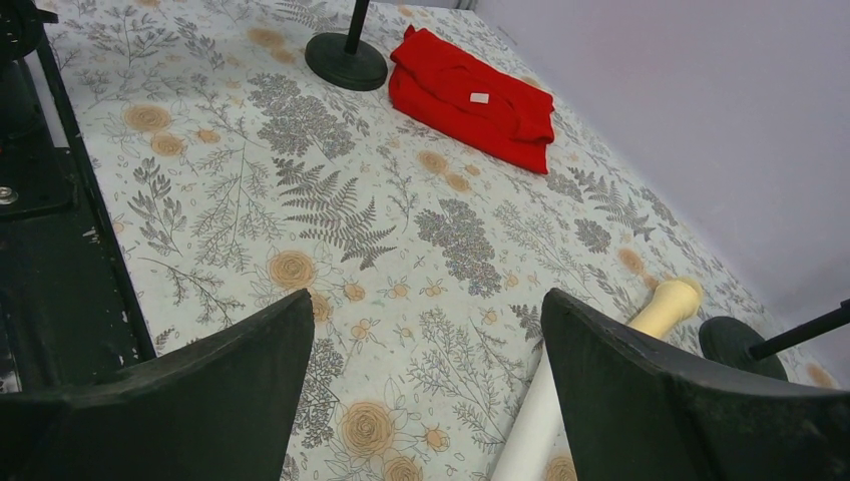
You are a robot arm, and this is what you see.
**Need the left-right offset of the long cream-yellow plastic microphone @ <677, 298> wrt the fingertips.**
Right 27.8 cm.

**The long cream-yellow plastic microphone @ <677, 298> — depth?**
48.2 cm.

